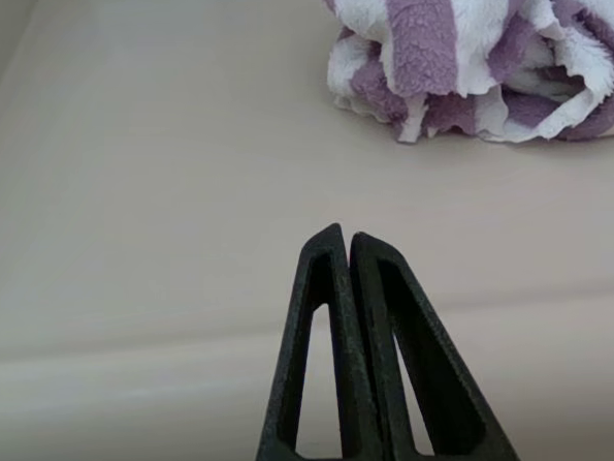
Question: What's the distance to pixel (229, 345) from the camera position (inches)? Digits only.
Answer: 7.5

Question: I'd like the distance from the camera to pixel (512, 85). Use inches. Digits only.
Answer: 10.4

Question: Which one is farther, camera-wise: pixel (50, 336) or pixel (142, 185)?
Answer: pixel (142, 185)

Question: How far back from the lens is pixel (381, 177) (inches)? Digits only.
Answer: 10.0

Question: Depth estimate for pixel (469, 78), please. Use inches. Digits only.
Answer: 9.5

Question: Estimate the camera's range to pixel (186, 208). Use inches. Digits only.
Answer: 9.7

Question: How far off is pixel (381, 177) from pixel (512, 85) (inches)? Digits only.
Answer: 2.6

